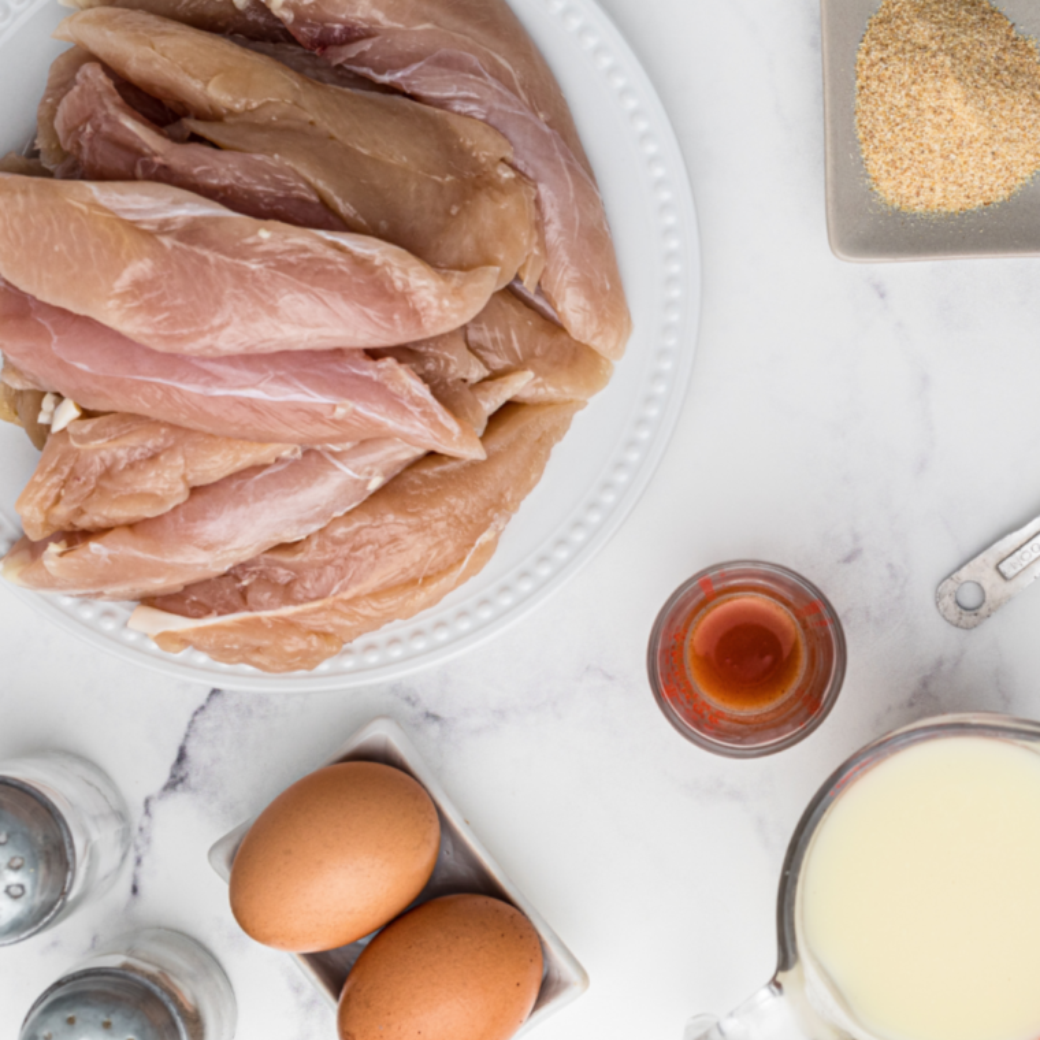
Operator: please estimate depth for the brown egg at (335, 858)
(A) 75.4 cm
(B) 158.2 cm
(C) 35.9 cm
(D) 17.1 cm
Robot: C
Operator: What length does the gray square dish at (445, 877) have?
(A) 37.3 cm
(B) 18.4 cm
(C) 9.1 cm
Robot: C
Operator: Length of the chicken breast fillet at (334, 140)?
(A) 11.9 cm
(B) 1.5 cm
(C) 3.0 cm
(D) 6.0 cm
Robot: A
